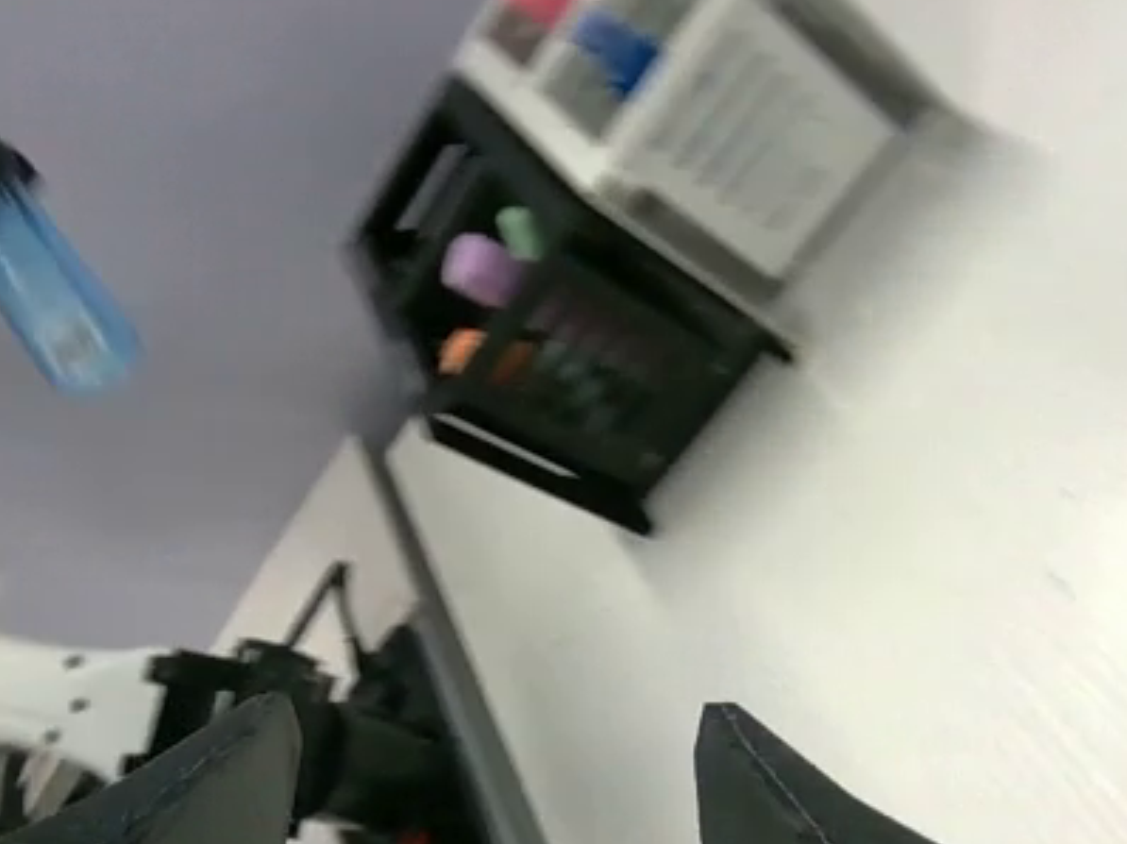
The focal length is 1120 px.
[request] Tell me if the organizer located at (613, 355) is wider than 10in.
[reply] No.
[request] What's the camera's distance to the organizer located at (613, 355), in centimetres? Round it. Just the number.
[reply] 47
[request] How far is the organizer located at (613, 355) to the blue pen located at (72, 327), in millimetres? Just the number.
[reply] 236
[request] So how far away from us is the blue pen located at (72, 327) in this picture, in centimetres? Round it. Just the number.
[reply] 29
